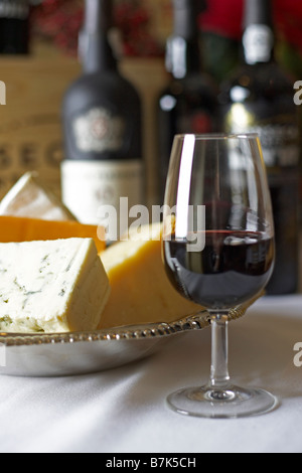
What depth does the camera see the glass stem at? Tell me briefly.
In this image, the depth of the glass stem is roughly 647 mm.
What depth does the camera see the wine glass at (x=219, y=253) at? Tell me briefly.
In this image, the depth of the wine glass at (x=219, y=253) is roughly 625 mm.
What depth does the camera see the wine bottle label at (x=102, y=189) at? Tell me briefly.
In this image, the depth of the wine bottle label at (x=102, y=189) is roughly 1040 mm.
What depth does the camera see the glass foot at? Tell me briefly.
In this image, the depth of the glass foot is roughly 630 mm.
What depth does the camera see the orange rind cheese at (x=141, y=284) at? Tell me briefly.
In this image, the depth of the orange rind cheese at (x=141, y=284) is roughly 699 mm.
